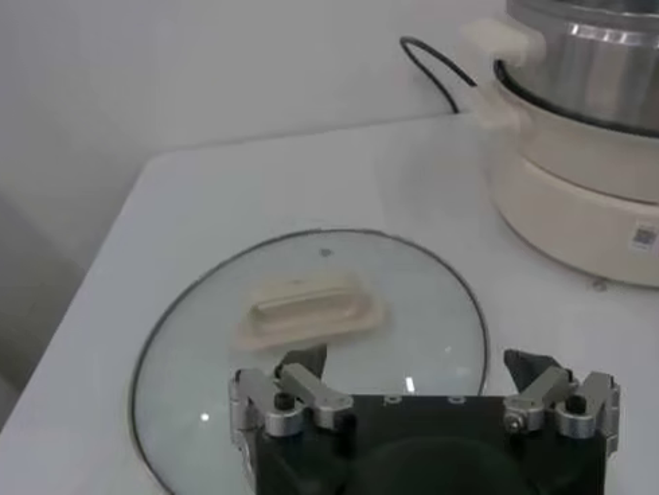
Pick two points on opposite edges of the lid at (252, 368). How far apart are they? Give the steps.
Physical size ≈ 28.0 cm
Edge pixels: (130, 422), (461, 278)
Size in pixels = sqrt((461 - 130)^2 + (422 - 278)^2) = 361 px
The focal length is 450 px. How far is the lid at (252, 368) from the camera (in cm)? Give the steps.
Depth = focal length * physical size / size in pixels = 450 * 28.0 / 361 = 34.9 cm
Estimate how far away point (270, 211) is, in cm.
50.5
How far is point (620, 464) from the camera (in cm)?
28.0
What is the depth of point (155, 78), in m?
0.564
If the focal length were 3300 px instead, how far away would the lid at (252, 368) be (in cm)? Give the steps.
Depth = focal length * physical size / size in pixels = 3300 * 28.0 / 361 = 256.0 cm
